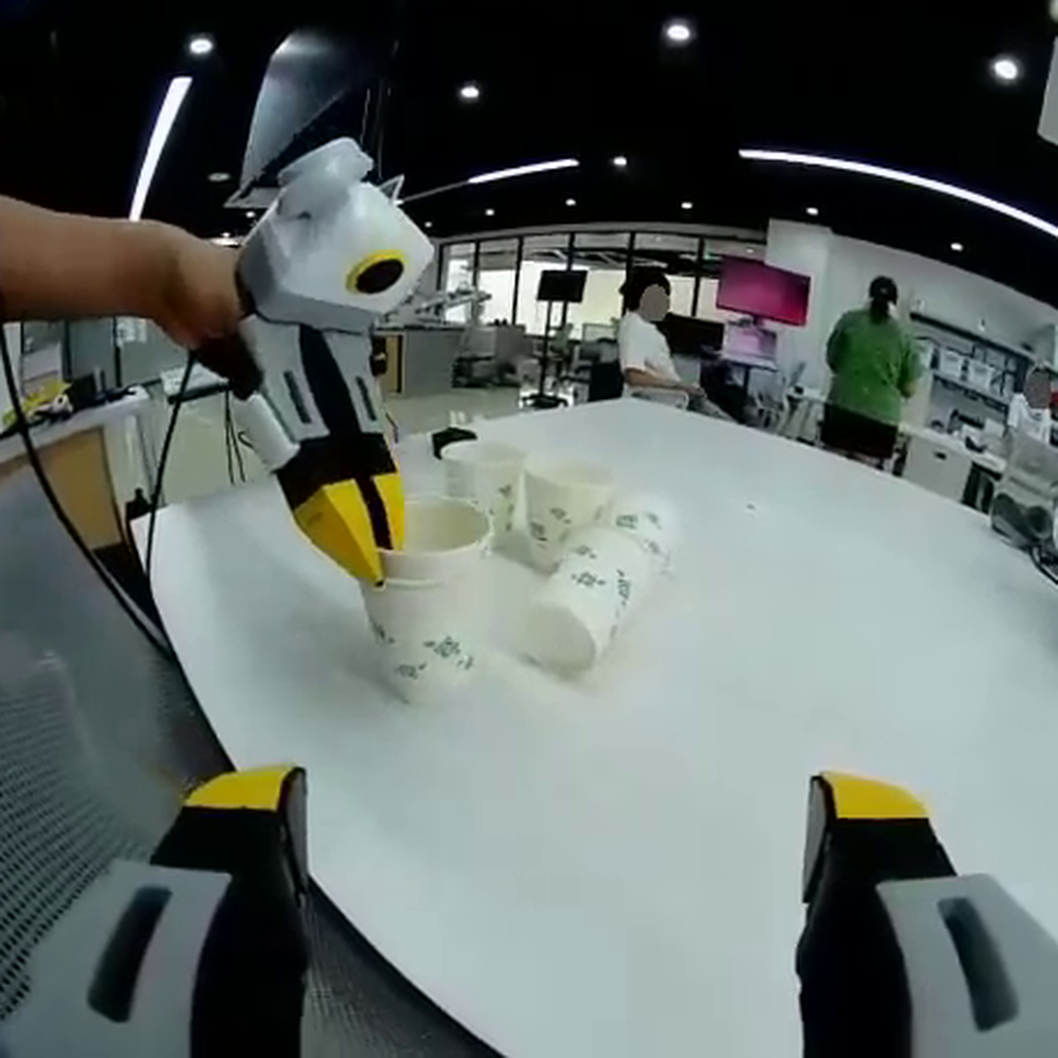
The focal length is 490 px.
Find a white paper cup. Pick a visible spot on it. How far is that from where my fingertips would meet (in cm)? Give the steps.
Where the fingertips would meet: pixel (594, 742), depth ≈ 12.8 cm
White paper cup: pixel (601, 583), depth ≈ 29.4 cm
Forward = object depth - fingertip depth = 29.4 - 12.8 = 16.6 cm
Right of the fingertips ≈ 1.8 cm
Down from the fingertips ≈ -3.2 cm
Total distance = √(forward² + right² + down²) = √(16.6² + 1.8² + (-3.2)²) = 17.0 cm
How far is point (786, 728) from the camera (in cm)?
26.3
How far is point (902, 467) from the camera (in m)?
2.211
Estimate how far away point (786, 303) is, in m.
2.559
